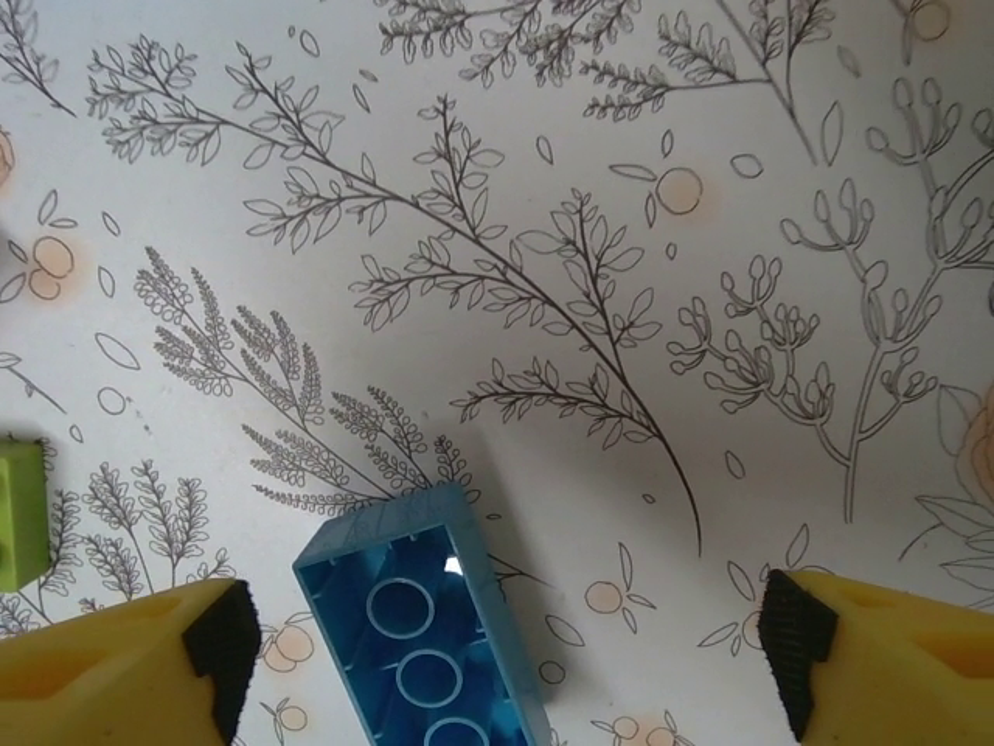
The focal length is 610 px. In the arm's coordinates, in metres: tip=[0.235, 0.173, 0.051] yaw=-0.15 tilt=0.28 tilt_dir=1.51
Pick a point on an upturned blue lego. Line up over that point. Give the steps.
Upturned blue lego: at (420, 637)
Going straight down, the gripper lands at: (511, 504)
Gap right in the image ≈ -0.018 m
Gap up in the image ≈ -0.021 m
Image right, in the arm's axes = (cos(yaw), sin(yaw)) = (cos(-0.15), sin(-0.15)) = (0.989, -0.149)
Image up, in the arm's axes = (-sin(yaw), cos(yaw)) = (0.149, 0.989)
Move = gap right × image right + gap up × image up = -0.018 × (0.989, -0.149) + (-0.021) × (0.149, 0.989) = (-0.021, -0.018) m
Target = tip + move = (0.235, 0.173) + (-0.021, -0.018) = (0.214, 0.155) m
Length of the move = √((-0.021)² + (-0.018)²) = 0.028 m
Lined up before the move (within 0.02 m)? 0.028 ≥ 0.02, so no
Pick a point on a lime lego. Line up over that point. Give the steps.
Lime lego: at (19, 513)
Going straight down, the gripper lands at: (511, 504)
Gap right in the image ≈ -0.106 m
Gap up in the image ≈ 0.000 m
Image right, in the arm's axes = (cos(yaw), sin(yaw)) = (cos(-0.15), sin(-0.15)) = (0.989, -0.149)
Image up, in the arm's axes = (-sin(yaw), cos(yaw)) = (0.149, 0.989)
Move = gap right × image right + gap up × image up = -0.106 × (0.989, -0.149) + 0.000 × (0.149, 0.989) = (-0.105, 0.016) m
Target = tip + move = (0.235, 0.173) + (-0.105, 0.016) = (0.130, 0.189) m
Length of the move = √((-0.105)² + 0.016²) = 0.106 m
Lined up before the move (within 0.02 m)? 0.106 ≥ 0.02, so no
